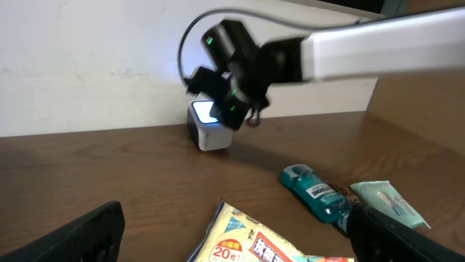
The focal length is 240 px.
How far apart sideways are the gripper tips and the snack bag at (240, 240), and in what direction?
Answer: right: 0.8 centimetres
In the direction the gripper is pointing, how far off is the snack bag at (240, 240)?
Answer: 13.3 centimetres
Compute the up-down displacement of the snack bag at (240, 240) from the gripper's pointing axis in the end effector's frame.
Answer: down: 17.9 centimetres
